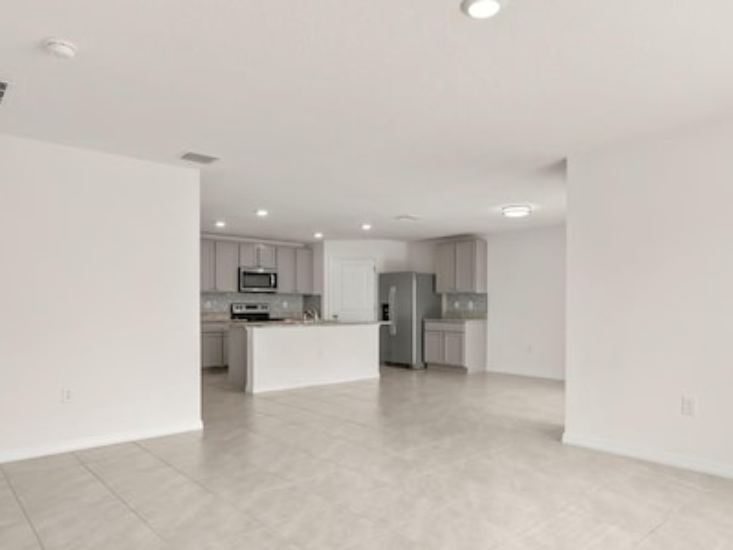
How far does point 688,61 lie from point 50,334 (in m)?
4.67

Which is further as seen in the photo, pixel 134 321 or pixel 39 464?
pixel 134 321

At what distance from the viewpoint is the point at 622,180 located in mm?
4068

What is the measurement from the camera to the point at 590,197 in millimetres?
4254

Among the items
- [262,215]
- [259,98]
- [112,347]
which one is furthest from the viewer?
[262,215]

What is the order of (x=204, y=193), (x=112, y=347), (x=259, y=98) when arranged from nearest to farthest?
(x=259, y=98), (x=112, y=347), (x=204, y=193)

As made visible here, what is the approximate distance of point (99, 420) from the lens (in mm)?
4243

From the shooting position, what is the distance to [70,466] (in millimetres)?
3658

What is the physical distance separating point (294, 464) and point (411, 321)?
593 cm

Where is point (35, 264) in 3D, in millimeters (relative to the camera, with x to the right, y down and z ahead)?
(-2573, -66, 3977)

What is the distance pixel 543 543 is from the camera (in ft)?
8.00

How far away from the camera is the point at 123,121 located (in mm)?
3630

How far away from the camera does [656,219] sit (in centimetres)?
387

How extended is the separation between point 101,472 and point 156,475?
16.9 inches

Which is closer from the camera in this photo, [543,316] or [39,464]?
[39,464]

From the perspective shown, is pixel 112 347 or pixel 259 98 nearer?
pixel 259 98

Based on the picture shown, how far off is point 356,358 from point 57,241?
16.1 feet

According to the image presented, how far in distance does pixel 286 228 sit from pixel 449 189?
364cm

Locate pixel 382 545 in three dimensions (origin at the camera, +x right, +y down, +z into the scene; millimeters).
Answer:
(77, 1343, 2422)

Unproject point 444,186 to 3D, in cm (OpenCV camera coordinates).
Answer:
(84, -94, 553)

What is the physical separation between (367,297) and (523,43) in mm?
7894

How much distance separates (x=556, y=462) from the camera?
3743 millimetres

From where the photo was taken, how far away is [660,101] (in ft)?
10.6
